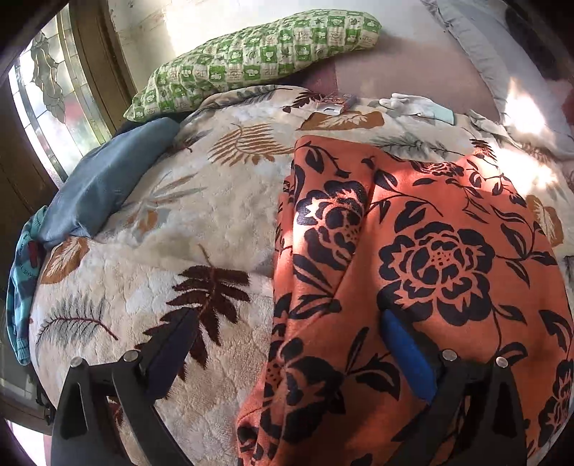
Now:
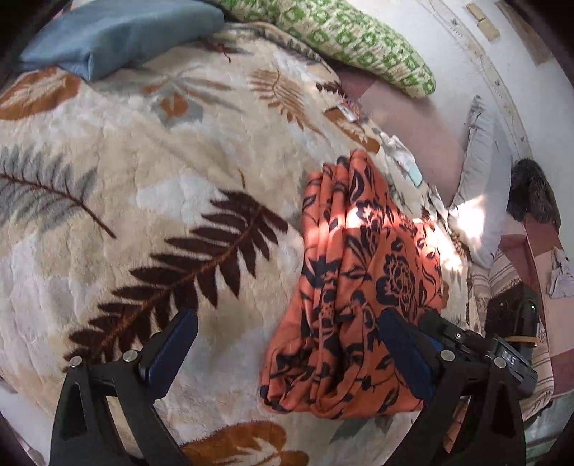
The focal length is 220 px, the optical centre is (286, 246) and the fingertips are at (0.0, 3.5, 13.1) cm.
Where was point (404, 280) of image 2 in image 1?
[443, 260]
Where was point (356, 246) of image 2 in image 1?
[302, 267]
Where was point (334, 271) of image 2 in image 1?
[281, 314]
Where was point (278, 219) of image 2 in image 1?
[236, 275]
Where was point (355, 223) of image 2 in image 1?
[299, 234]
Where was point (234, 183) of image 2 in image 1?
[187, 262]
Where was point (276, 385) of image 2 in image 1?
[247, 459]
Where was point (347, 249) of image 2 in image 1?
[294, 276]
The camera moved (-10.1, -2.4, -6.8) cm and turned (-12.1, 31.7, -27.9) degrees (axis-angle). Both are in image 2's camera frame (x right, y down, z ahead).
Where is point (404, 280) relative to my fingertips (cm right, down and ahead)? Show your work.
Match in image 1: (443, 260)
Lens distortion: significant, but it mostly cancels in the depth
Corrected for the turn = (443, 260) rotated by (12.1, -31.7, 27.9) degrees = (294, 248)
Shift in x = 294 - 404 = -110 px
Pixels from centre = 294 - 286 = 8 px
Depth = (focal length * move right - pixels from centre * move ahead) / shift = (220 * (-10.1) - 8 * (-6.8)) / (-110) = (-2222 - (-54.4)) / (-110) = -2167.6 / (-110) = 19.7 cm
Right of the camera ~ 11.8 cm
Down from the camera ~ 3.4 cm
From the fingertips = (right, down, depth) - fingertips = (11.8, 3.4, 19.7) - (0.0, 3.5, 13.1) = (11.8, -0.1, 6.6) cm
Would the fingertips close on that exact spot? no
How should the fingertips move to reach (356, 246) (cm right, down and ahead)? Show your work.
Match in image 1: (302, 267)
Lens distortion: small
Corrected for the turn = (302, 267) rotated by (12.1, -31.7, 27.9) degrees = (175, 194)
Shift in x = 175 - 356 = -181 px
Pixels from centre = 175 - 286 = -111 px
Depth = (focal length * move right - pixels from centre * move ahead) / shift = (220 * (-10.1) - (-111) * (-6.8)) / (-181) = (-2222 - 754.8) / (-181) = -2976.8 / (-181) = 16.4 cm
Right of the camera = (x - centre x) * depth / focal length = (356 - 286) * 16.4 / 220 = 5.2 cm
Down from the camera = (y - centre y) * depth / focal length = (246 - 246) * 16.4 / 220 = 0.0 cm
From the fingertips = (right, down, depth) - fingertips = (5.2, 0.0, 16.4) - (0.0, 3.5, 13.1) = (5.2, -3.5, 3.3) cm
Would the fingertips close on that exact spot? no
